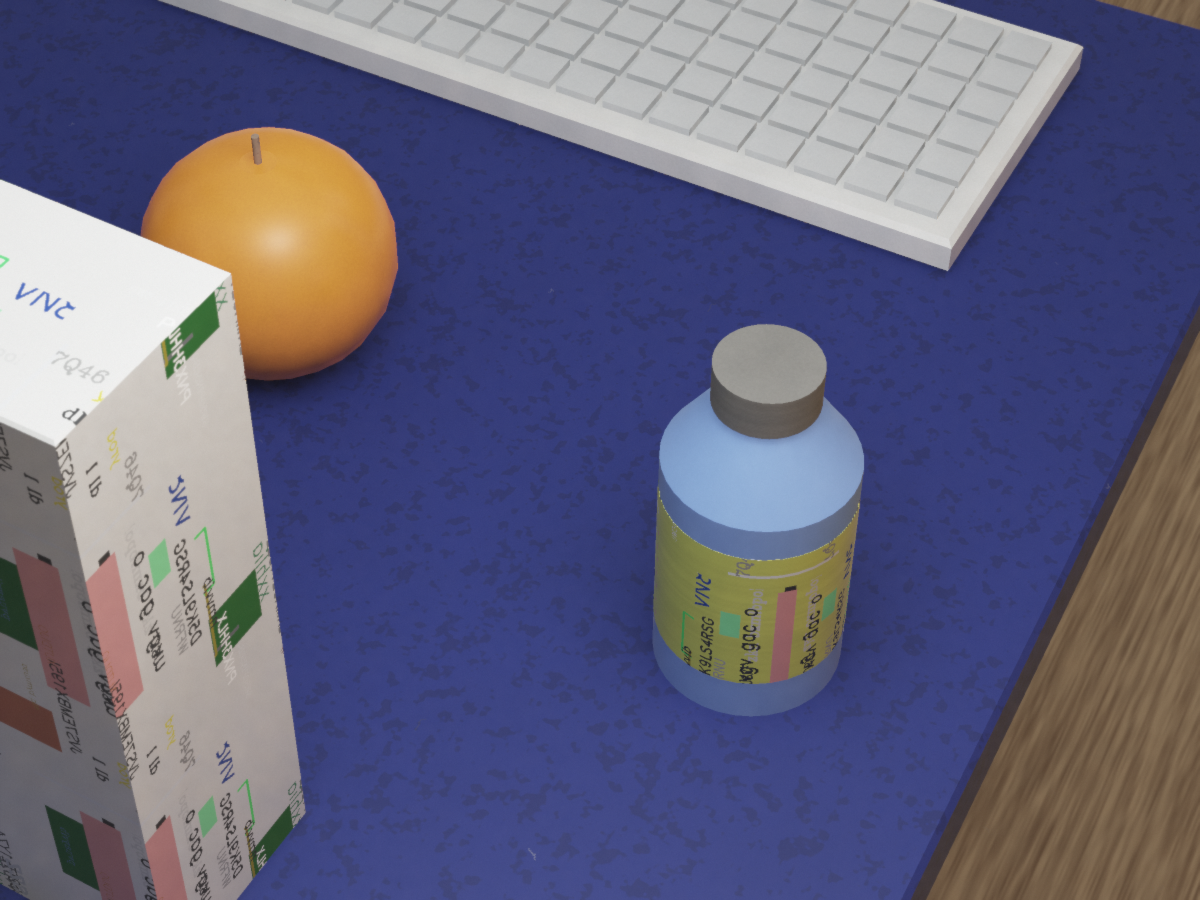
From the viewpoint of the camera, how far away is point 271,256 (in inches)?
28.46

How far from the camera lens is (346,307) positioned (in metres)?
0.738

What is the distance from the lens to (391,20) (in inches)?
34.90

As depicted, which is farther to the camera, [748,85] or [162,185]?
[748,85]

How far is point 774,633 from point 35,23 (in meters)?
0.427

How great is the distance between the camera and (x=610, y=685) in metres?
0.690

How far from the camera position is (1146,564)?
157.7cm

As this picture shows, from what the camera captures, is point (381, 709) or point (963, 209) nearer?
point (381, 709)

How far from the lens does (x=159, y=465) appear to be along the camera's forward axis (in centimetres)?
51.6

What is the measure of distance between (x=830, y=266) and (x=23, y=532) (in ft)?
1.246

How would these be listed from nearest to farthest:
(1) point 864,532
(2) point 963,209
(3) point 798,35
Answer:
(1) point 864,532, (2) point 963,209, (3) point 798,35

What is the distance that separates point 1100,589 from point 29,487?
1162 mm

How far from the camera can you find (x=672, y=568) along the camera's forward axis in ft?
2.151

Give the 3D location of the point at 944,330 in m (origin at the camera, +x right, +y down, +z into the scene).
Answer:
(0.116, -0.040, 0.796)

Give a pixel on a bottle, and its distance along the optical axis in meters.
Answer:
[756,529], 0.625 meters

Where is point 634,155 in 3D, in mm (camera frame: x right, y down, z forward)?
(12, -105, 850)

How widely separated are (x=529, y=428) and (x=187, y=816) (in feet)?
0.697

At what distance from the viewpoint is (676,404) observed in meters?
0.770
